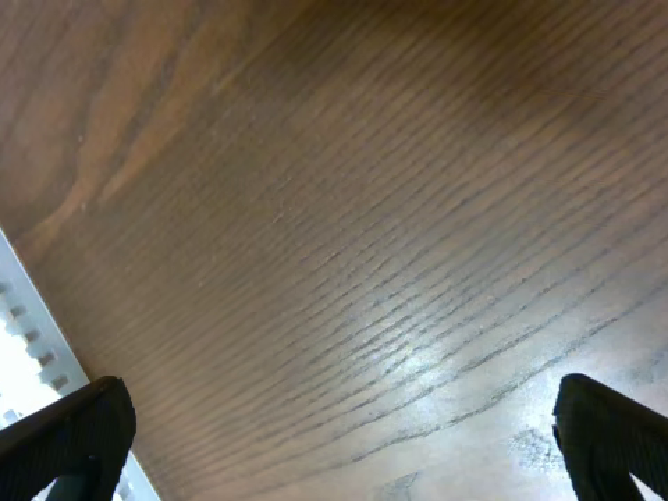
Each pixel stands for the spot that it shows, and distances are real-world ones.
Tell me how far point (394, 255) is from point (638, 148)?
8.7 centimetres

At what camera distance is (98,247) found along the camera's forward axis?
0.212 meters

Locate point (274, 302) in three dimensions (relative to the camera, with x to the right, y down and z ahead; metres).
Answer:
(-0.025, 0.022, 0.194)

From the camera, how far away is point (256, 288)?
0.638 feet

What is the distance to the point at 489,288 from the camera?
16.7 cm

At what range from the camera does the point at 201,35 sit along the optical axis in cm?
16.8

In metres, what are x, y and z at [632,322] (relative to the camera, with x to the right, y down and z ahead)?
(0.105, 0.025, 0.157)

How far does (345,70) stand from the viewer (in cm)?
15.8

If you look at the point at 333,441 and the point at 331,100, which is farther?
the point at 333,441

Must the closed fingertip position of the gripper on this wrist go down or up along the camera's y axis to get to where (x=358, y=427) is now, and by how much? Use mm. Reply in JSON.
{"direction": "down", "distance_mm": 45}

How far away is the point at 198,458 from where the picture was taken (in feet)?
0.776

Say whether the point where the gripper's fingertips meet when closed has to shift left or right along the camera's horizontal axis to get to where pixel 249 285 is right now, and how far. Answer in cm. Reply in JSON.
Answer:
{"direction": "left", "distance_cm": 3.6}

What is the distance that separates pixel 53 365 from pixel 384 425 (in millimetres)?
167

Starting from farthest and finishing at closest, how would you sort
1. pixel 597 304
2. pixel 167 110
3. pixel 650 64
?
1. pixel 167 110
2. pixel 597 304
3. pixel 650 64

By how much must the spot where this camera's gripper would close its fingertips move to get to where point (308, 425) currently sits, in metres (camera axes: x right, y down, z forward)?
(-0.012, 0.047, 0.115)

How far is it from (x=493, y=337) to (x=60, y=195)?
0.657 ft

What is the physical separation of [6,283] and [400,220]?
194 mm

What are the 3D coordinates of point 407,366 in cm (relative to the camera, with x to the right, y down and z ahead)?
(3.0, 4.8, 18.6)

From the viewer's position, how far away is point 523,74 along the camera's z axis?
0.470 feet

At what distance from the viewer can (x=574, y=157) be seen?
0.146 m

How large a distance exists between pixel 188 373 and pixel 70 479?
0.459ft

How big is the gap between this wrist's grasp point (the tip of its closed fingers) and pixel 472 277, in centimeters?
9.2

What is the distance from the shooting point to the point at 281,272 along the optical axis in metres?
0.189

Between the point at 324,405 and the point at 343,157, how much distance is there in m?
0.111

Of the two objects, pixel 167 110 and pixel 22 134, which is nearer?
pixel 167 110

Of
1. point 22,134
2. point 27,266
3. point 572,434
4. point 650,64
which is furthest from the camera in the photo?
point 27,266
